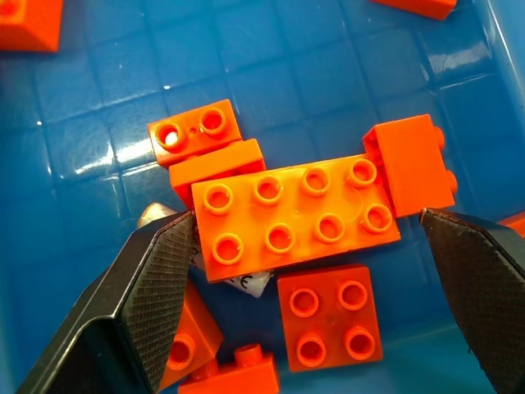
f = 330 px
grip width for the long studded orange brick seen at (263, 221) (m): 0.03
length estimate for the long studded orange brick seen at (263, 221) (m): 0.06
